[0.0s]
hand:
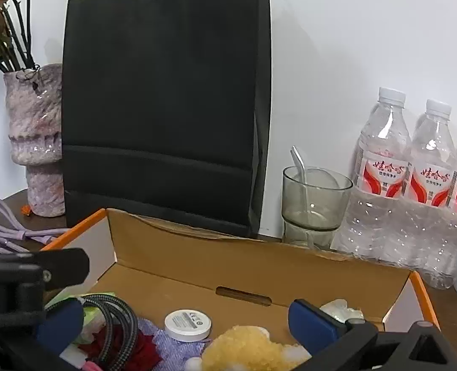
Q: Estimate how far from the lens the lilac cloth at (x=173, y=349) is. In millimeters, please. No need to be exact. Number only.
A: 219
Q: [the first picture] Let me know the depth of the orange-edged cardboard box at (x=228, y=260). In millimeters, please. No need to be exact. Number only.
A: 303
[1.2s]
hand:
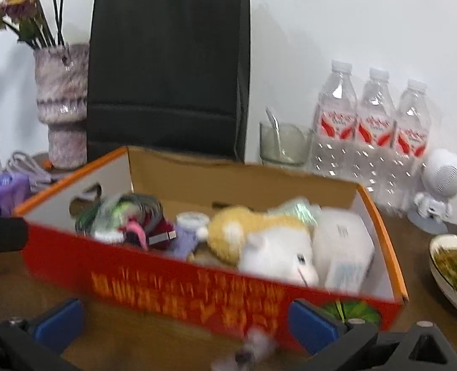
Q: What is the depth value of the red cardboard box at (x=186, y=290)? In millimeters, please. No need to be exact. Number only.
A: 213
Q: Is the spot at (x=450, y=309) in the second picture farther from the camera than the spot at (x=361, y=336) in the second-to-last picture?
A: yes
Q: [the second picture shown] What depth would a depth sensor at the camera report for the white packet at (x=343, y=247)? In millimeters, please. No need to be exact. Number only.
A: 225
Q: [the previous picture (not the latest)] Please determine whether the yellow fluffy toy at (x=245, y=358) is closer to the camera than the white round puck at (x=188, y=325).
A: yes
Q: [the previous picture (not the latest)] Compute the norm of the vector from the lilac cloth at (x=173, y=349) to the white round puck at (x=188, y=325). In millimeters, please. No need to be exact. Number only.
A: 32
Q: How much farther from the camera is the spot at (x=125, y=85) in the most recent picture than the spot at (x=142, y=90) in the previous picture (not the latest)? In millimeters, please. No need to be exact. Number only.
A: 130
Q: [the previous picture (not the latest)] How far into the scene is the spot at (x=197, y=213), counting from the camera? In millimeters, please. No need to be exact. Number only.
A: 346
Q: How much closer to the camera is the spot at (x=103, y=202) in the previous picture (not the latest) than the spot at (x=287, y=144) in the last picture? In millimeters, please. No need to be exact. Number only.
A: 137
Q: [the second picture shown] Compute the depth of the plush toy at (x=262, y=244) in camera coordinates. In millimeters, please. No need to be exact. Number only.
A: 231
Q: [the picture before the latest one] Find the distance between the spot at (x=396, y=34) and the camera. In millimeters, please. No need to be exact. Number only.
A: 321
